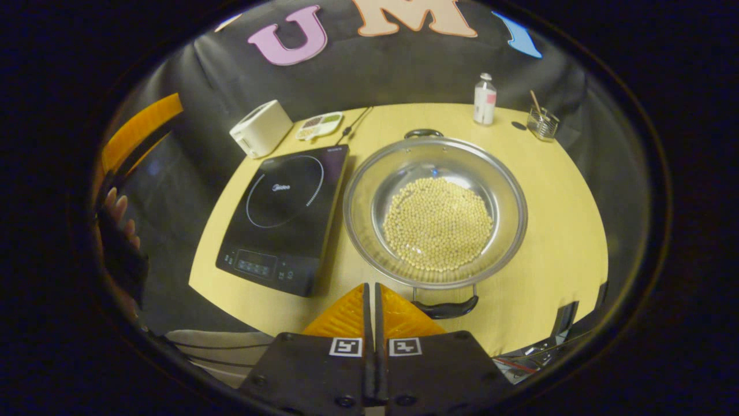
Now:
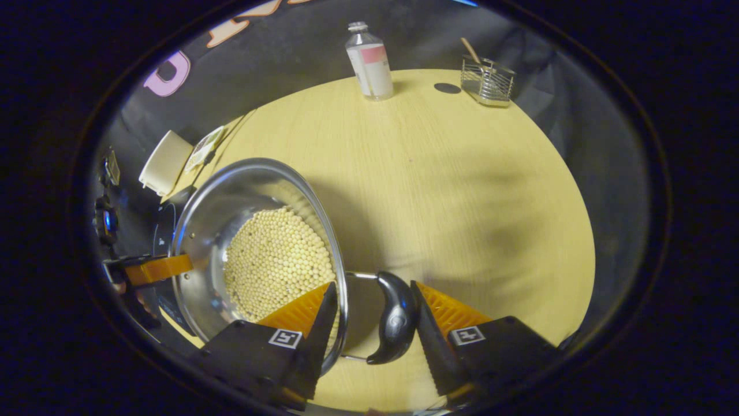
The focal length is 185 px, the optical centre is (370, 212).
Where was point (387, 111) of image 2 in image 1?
[491, 134]
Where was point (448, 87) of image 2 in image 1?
[519, 125]
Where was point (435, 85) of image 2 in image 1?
[512, 122]
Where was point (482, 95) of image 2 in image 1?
[539, 133]
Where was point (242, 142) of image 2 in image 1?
[377, 128]
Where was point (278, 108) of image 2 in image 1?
[402, 112]
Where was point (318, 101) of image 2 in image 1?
[439, 116]
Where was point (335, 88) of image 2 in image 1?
[446, 109]
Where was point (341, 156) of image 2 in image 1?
hidden
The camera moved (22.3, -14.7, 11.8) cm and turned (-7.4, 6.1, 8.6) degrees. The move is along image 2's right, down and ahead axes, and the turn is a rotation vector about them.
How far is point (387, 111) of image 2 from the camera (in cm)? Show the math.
In image 1: (491, 134)
Lens distortion: too large to triangulate
Estimated depth ≈ 26.7 cm
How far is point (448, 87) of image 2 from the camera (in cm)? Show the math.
In image 1: (519, 125)
Lens distortion: too large to triangulate
Estimated depth ≈ 27.5 cm
